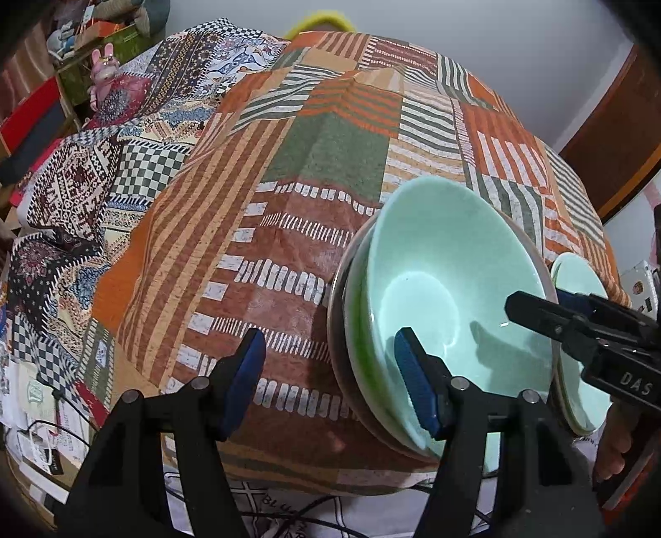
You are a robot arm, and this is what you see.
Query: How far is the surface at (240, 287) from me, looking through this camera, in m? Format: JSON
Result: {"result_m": 0.156}
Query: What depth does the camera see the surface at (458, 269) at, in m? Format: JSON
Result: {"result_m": 0.150}
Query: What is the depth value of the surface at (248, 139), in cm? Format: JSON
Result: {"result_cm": 24.2}
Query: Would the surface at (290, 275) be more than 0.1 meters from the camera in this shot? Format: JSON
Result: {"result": true}
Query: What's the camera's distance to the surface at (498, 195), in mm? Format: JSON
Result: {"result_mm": 217}
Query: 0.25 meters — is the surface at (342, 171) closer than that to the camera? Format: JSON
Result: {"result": true}
